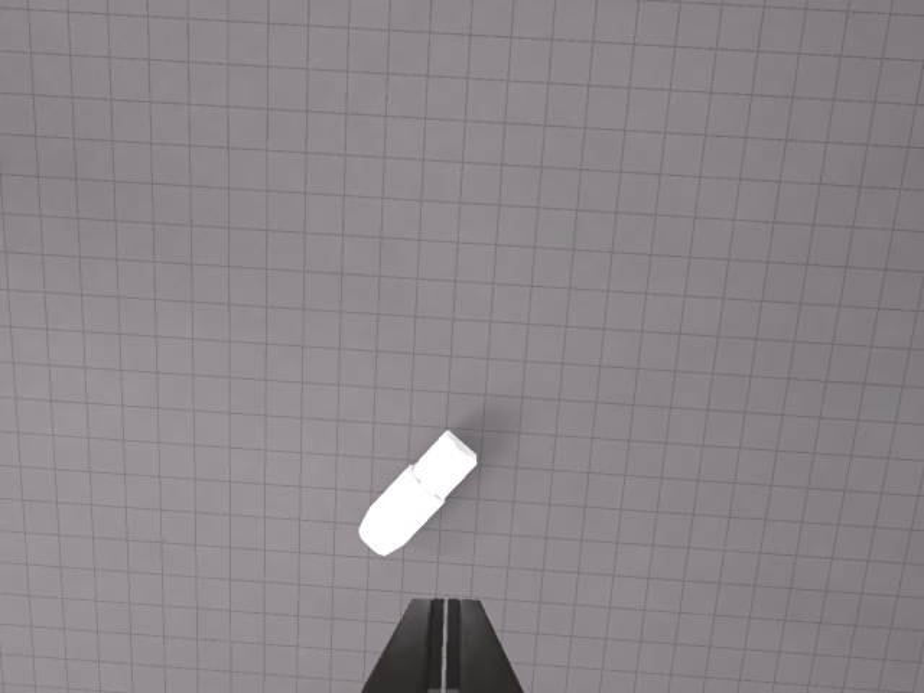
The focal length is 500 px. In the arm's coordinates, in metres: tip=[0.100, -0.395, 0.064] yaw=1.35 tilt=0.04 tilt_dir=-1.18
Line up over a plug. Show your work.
Plug: at (416, 494)
Going straight down, the gripper lands at: (455, 493)
Error right in the image ≈ -0.011 m
Error up in the image ≈ 0.005 m
Image right, in the arm's axes = (cos(yaw), sin(yaw)) = (cos(1.35), sin(1.35)) = (0.219, 0.976)
Image up, in the arm's axes = (-sin(yaw), cos(yaw)) = (-0.976, 0.219)
Move = error right * image right + error up * image up = -0.011 * (0.219, 0.976) + 0.005 * (-0.976, 0.219) = (-0.007, -0.010) m
Goal = tip + move = (0.100, -0.395) + (-0.007, -0.010) = (0.093, -0.405) m
Distance to move = sqrt((-0.007)^2 + (-0.010)^2) = 0.012 m
Lined up to begin with (within 0.02 m)? 0.012 < 0.02, so yes
